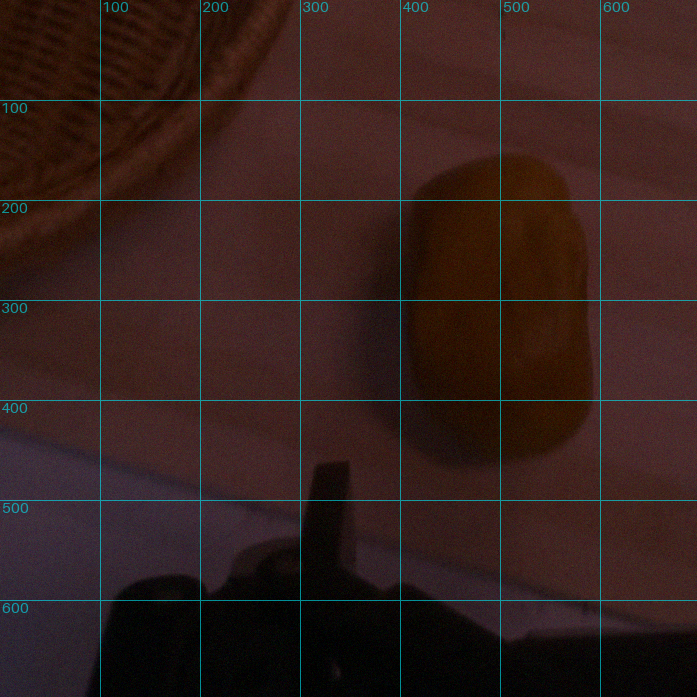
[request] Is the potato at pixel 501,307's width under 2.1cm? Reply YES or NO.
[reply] NO
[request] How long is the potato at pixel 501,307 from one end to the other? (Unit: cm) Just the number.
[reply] 8.5
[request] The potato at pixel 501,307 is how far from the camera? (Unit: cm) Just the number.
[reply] 24.7
